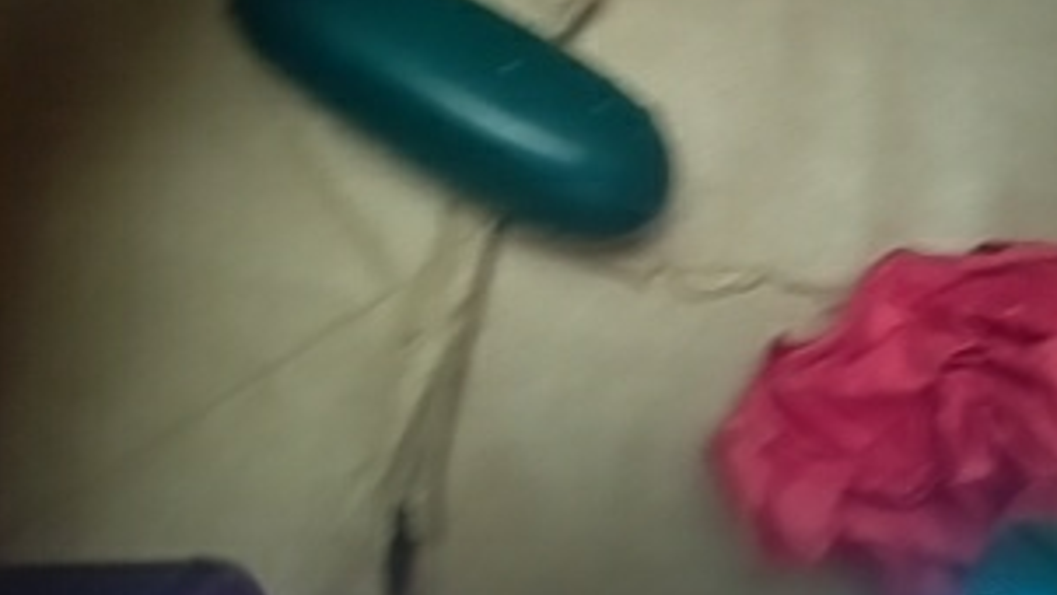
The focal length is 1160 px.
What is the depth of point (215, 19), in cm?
17.8
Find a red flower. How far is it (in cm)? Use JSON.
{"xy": [988, 386], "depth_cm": 14.6}
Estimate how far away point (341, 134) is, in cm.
17.7
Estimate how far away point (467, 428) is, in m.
0.178
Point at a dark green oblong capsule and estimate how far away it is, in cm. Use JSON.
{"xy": [397, 50], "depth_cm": 16.3}
